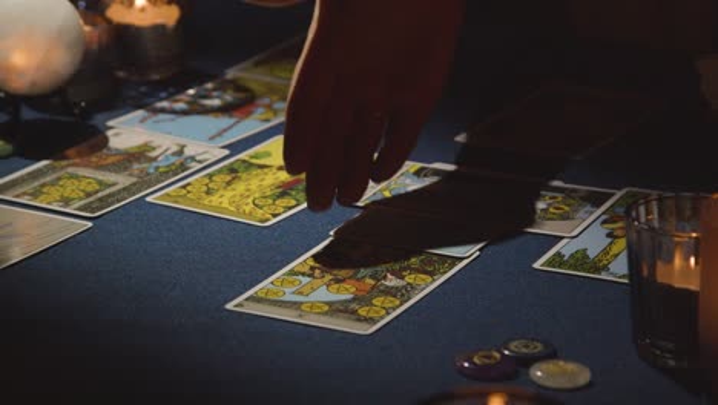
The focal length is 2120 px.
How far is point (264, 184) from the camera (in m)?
1.156
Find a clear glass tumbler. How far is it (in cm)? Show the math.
Pixel: (666, 278)
Endpoints: (665, 195), (668, 367)
Size in the image = sqrt((668 - 665)^2 + (367 - 195)^2) = 172 px
Physical size: about 7.4 cm
Distance = focal length * physical size / size in the image = 2120 * 7.4 / 172 = 91.2 cm
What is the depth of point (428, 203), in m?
1.117
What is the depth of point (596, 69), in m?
1.329
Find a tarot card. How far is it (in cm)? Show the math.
Pixel: (349, 286)
Endpoints: (226, 307), (468, 261)
Size in the image = sqrt((468 - 226)^2 + (307 - 261)^2) = 246 px
Physical size: about 11.8 cm
Distance = focal length * physical size / size in the image = 2120 * 11.8 / 246 = 101.7 cm
